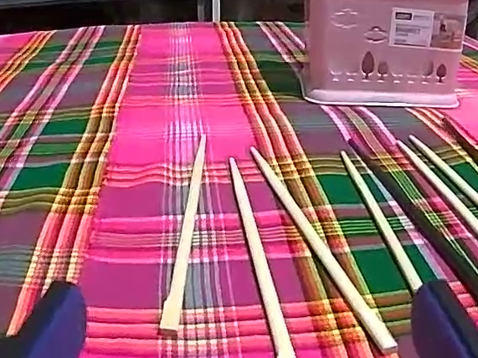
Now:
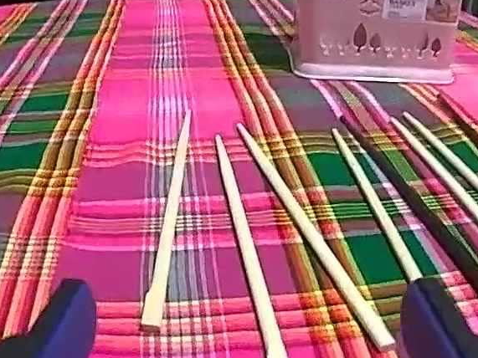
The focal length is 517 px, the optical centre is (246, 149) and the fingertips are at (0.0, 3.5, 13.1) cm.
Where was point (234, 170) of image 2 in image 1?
[247, 190]
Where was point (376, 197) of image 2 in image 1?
[381, 215]
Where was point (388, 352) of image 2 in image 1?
[390, 354]
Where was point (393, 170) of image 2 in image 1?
[399, 189]
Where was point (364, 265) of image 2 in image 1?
[369, 276]
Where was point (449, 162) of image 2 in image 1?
[452, 181]
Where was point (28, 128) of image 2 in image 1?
[49, 150]
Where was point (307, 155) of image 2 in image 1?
[317, 176]
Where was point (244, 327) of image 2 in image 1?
[255, 332]
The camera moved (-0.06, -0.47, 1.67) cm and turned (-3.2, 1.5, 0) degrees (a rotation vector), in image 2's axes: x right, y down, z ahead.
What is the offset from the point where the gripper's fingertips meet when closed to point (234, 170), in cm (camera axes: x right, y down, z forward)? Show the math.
In image 1: (247, 190)
Lens distortion: small
With the camera's turn undone = (247, 190) rotated by (3.2, -1.5, 0) degrees = (233, 161)
Shift in y = 161 - 170 = -9 px, too small to triangulate
Estimated depth ≈ 29.5 cm
Right of the camera = (x - centre x) × depth / focal length = (234 - 246) × 29.5 / 517 = -0.7 cm
Down from the camera = (y - centre y) × depth / focal length = (170 - 149) × 29.5 / 517 = 1.2 cm
From the fingertips = (right, down, depth) - fingertips = (-0.7, 1.2, 29.5) - (0.0, 3.5, 13.1) = (-0.7, -2.3, 16.4) cm
If I closed now, would that point be between the fingertips? no
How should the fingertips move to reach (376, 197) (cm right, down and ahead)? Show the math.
In image 1: (381, 215)
Lens distortion: small
With the camera's turn undone = (381, 215) rotated by (3.2, -1.5, 0) degrees = (366, 186)
Shift in y = 186 - 197 = -11 px
Pixels from centre = 186 - 149 = 37 px
Depth = (focal length × move down - pixels from centre × move ahead) / shift = (517 × (-0.47) - 37 × 1.67) / (-11) = (-242.99 - 61.79) / (-11) = -304.78 / (-11) = 27.7 cm
Right of the camera ≈ 7.2 cm
Down from the camera ≈ 2.6 cm
From the fingertips = (right, down, depth) - fingertips = (7.2, 2.6, 27.7) - (0.0, 3.5, 13.1) = (7.2, -0.9, 14.6) cm
If I closed now, would that point be between the fingertips? no
